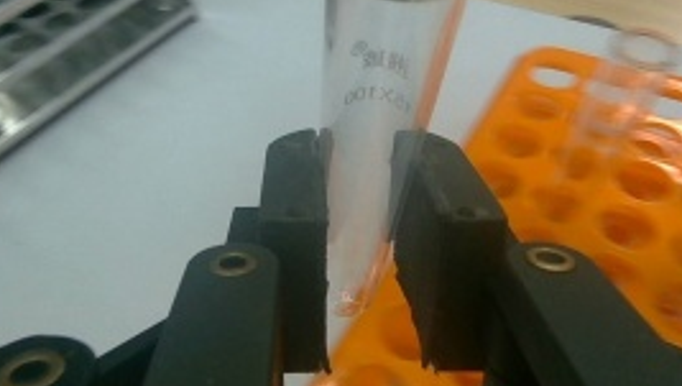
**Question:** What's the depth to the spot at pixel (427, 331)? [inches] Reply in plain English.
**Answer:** From the lens, the spot at pixel (427, 331) is about 3.3 inches away.

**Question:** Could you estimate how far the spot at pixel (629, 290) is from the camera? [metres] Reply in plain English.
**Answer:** The spot at pixel (629, 290) lies at roughly 0.170 metres from the camera.

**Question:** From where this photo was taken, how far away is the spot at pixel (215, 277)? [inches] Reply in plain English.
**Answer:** The spot at pixel (215, 277) has a depth from the camera of 2.7 inches.

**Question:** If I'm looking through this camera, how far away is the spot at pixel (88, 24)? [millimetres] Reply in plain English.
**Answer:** The camera is separated from the spot at pixel (88, 24) by 302 millimetres.

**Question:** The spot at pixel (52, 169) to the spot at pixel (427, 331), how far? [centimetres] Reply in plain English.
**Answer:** distance from the spot at pixel (52, 169) to the spot at pixel (427, 331) is roughly 26.4 centimetres

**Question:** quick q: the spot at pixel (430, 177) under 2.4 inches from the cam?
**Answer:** no

